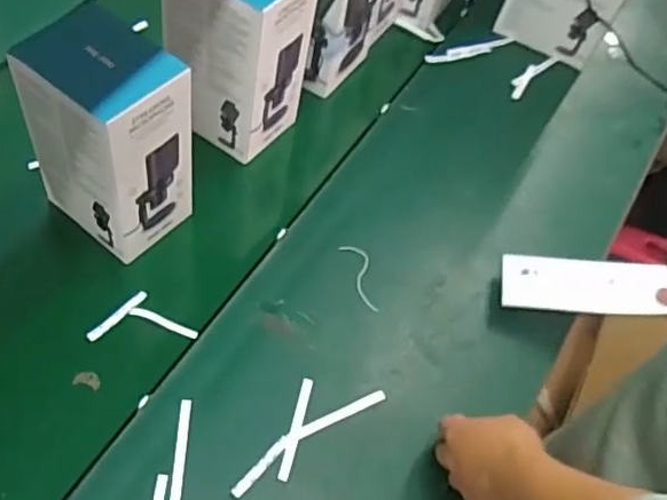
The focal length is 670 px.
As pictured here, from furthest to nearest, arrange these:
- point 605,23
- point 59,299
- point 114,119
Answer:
1. point 605,23
2. point 59,299
3. point 114,119

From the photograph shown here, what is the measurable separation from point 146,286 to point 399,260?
31.2 centimetres

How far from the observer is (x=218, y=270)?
0.944 metres

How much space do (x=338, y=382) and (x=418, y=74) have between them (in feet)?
1.766

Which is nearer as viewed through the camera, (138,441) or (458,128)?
(138,441)

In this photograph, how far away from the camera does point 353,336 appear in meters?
0.775

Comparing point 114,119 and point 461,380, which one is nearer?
point 114,119

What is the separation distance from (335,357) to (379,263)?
0.144 metres

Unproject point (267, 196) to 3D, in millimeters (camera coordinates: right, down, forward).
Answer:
(-102, -79, 1026)

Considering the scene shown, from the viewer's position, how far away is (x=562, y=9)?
1.060 meters

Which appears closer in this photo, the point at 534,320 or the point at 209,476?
the point at 209,476

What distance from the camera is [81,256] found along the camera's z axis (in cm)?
75.9

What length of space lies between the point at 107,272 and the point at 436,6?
2.161 feet

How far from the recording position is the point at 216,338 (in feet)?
2.418

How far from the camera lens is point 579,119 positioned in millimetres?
1053

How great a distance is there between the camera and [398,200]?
917 mm

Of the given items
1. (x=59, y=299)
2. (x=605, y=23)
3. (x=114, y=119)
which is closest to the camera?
(x=114, y=119)

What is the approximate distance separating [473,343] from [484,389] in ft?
0.180

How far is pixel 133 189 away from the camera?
2.315 ft

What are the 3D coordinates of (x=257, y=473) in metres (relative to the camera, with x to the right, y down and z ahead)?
(-0.076, 0.225, 0.657)

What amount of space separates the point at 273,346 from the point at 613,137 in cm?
58.8

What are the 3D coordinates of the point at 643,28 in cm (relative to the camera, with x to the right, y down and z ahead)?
(51.2, -37.0, 129.2)

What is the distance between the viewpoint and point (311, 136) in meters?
1.063
